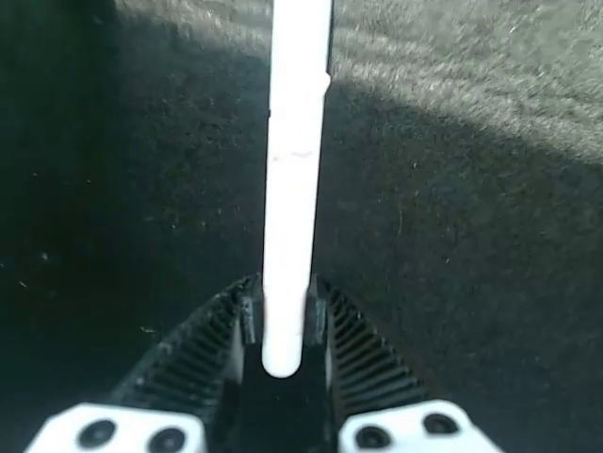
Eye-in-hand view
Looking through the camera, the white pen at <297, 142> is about 4.5 inches away.
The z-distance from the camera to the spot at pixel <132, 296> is 7.5 inches.
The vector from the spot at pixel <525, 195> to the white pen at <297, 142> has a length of 4.2 inches.
